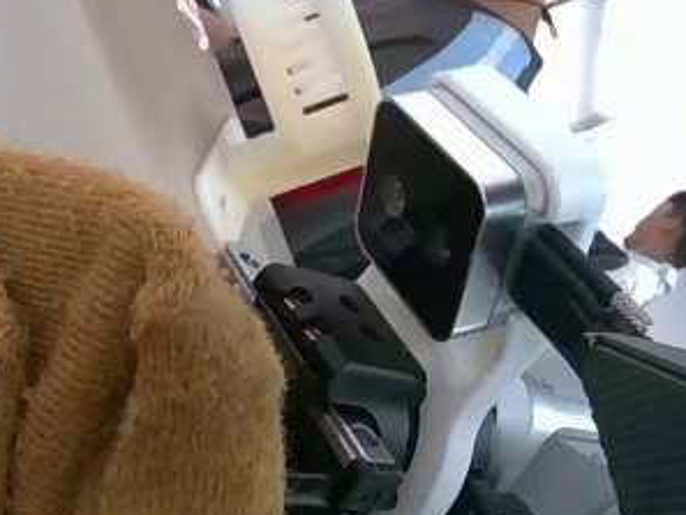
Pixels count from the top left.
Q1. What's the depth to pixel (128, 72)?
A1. 0.417 metres

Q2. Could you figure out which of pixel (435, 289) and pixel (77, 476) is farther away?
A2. pixel (435, 289)

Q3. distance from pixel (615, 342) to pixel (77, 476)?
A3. 0.060 metres

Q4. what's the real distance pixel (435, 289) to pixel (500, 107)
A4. 0.038 metres

